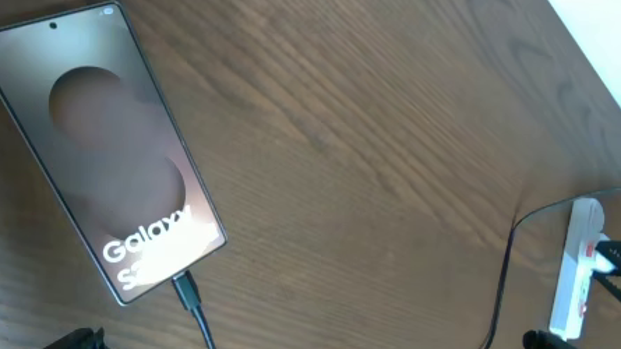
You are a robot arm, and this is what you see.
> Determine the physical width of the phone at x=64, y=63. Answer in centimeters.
Somewhere near 7.6 cm.
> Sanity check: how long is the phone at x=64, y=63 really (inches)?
It's 6.3 in long.
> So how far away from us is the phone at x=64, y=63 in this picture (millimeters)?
Roughly 240 mm.
